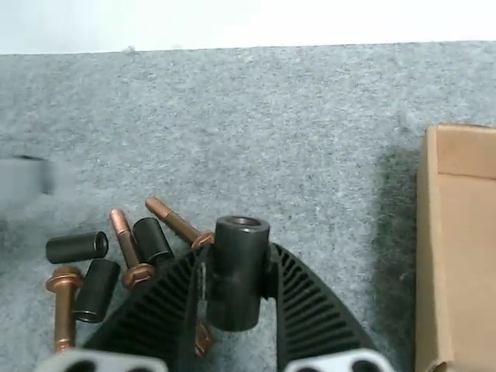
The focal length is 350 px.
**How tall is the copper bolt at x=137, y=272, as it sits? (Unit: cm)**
1.5

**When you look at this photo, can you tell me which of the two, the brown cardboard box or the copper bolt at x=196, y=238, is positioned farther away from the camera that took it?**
copper bolt

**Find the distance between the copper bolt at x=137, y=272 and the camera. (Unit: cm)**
20.4

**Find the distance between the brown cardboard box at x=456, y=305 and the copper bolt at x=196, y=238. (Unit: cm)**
15.0

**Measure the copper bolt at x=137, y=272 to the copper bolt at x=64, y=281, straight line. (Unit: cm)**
4.7

